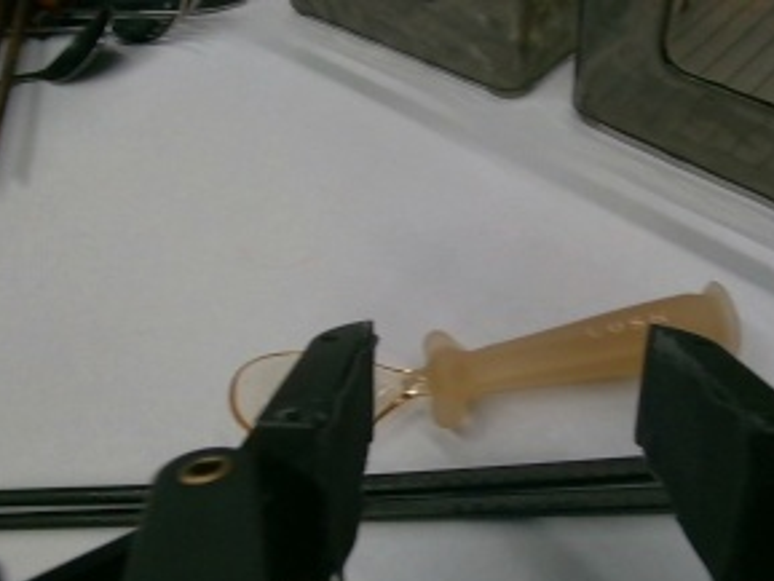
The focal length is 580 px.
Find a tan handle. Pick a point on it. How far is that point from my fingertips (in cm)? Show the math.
Where the fingertips would meet: at (495, 355), depth ≈ 11.2 cm
Tan handle: at (585, 352), depth ≈ 14.7 cm
Forward = object depth − fingertip depth = 14.7 − 11.2 = 3.5 cm
Right of the fingertips ≈ 2.5 cm
Down from the fingertips ≈ 0.1 cm
Straight-line distance = √(forward² + right² + down²) = √(3.5² + 2.5² + 0.1²) = 4.3 cm
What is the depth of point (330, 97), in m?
0.24
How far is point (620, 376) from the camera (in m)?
0.15
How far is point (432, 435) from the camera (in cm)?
15.2
